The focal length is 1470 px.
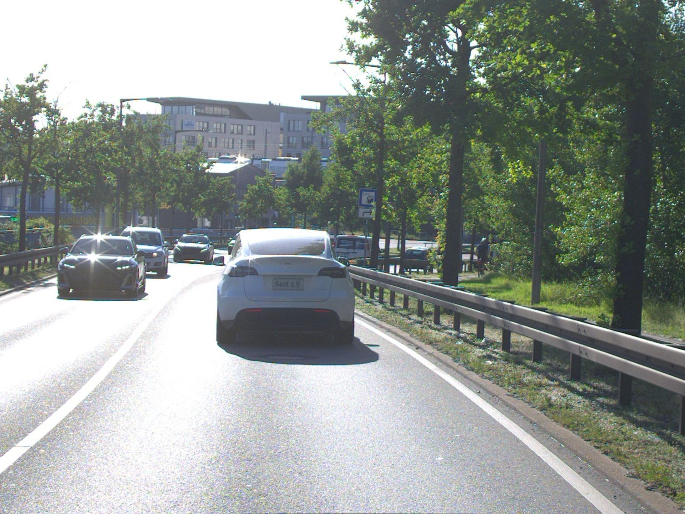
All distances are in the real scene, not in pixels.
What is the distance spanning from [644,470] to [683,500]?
1.11 m

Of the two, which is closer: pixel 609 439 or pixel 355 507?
pixel 355 507

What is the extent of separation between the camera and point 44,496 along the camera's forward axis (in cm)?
854

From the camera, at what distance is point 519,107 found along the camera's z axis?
26.9 metres

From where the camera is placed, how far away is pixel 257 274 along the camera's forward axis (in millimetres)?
19162

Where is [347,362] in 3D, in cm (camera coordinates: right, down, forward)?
(6, 125, 1754)

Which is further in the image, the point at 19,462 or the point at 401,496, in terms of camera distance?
the point at 19,462

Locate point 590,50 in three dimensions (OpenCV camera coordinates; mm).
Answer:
(2588, -2136, 15272)

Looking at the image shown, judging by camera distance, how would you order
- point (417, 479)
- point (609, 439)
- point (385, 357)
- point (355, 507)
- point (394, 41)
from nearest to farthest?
1. point (355, 507)
2. point (417, 479)
3. point (609, 439)
4. point (385, 357)
5. point (394, 41)

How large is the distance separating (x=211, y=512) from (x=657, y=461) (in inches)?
125

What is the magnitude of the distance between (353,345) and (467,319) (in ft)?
9.75

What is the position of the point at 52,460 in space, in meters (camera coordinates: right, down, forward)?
(-1.94, 1.35, 9.86)

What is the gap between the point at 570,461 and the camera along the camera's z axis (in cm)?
994

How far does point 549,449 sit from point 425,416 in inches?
80.1

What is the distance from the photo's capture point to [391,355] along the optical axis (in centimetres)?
1869

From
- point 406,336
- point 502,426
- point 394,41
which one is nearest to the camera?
point 502,426

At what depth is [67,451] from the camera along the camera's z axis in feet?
33.9

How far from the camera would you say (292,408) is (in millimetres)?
12801

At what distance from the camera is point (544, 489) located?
29.0 feet

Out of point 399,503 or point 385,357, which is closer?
point 399,503

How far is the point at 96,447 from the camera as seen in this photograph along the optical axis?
10.5 m

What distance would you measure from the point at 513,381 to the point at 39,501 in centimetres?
733

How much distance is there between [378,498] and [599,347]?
186 inches
